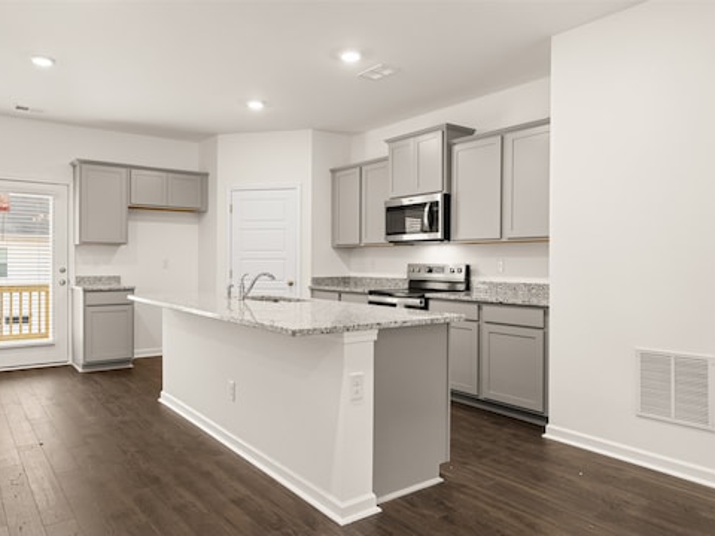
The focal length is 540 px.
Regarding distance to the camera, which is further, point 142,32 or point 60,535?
point 142,32

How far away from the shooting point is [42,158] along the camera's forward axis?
223 inches

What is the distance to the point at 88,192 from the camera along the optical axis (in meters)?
5.69

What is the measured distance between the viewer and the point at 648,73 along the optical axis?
129 inches

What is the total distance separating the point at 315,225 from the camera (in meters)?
6.22

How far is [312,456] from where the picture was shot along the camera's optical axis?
2672 millimetres

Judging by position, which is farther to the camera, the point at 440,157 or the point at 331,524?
the point at 440,157

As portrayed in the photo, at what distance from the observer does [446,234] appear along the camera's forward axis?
4.95m

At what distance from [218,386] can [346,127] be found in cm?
367

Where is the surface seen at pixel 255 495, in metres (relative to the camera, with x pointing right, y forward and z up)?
(-0.52, 2.69, -1.16)

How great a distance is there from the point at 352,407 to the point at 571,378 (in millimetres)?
1804

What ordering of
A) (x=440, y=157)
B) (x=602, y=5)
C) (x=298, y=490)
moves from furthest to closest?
1. (x=440, y=157)
2. (x=602, y=5)
3. (x=298, y=490)

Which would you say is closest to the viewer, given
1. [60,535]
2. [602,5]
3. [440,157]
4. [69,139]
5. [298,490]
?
[60,535]

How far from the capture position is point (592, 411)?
3.51 m

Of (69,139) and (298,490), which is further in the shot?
(69,139)

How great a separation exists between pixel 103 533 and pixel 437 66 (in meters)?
3.83

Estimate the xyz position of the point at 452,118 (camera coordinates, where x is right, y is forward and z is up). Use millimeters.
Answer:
(928, 5399, 1486)

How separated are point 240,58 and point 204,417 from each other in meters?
2.68

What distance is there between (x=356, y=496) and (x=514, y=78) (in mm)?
3622

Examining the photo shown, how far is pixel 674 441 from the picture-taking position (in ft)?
10.4

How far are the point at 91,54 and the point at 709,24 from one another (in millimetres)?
3965

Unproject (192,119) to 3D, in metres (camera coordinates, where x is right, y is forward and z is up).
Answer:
(-1.80, 5.71, 1.61)

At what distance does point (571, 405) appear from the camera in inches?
143
